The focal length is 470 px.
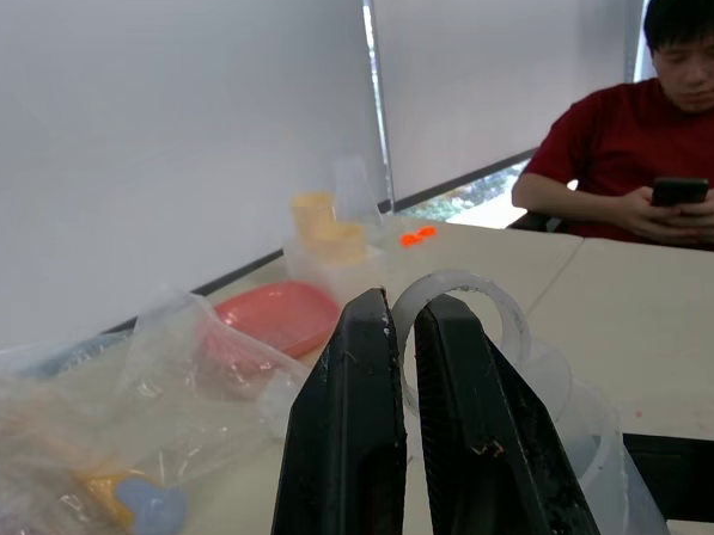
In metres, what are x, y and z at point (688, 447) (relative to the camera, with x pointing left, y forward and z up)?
(-0.087, 0.123, -0.048)

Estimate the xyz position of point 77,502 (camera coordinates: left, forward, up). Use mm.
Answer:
(175, 290, -148)

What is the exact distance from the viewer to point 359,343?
0.240ft

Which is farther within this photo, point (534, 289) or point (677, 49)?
point (677, 49)

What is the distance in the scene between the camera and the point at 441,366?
0.230 ft

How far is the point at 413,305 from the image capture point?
8.9cm

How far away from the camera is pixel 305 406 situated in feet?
0.22

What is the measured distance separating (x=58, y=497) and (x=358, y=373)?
314 mm

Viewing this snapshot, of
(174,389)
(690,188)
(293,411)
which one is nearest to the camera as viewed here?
(293,411)

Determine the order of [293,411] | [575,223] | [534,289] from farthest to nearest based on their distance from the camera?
[575,223] → [534,289] → [293,411]

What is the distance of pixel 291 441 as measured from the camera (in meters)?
0.06

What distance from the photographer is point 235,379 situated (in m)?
0.40

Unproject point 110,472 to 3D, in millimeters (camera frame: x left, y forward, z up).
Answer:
(168, 316, -140)

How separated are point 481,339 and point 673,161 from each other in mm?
1082

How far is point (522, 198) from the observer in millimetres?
1072

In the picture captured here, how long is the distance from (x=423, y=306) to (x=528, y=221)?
3.368 feet

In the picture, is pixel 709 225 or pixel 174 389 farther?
pixel 709 225

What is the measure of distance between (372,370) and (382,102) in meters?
1.06

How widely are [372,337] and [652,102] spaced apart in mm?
1144

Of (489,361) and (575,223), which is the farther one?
(575,223)

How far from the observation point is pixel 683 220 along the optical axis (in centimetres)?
82.8

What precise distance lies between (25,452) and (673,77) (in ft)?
3.76

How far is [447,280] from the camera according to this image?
91 mm
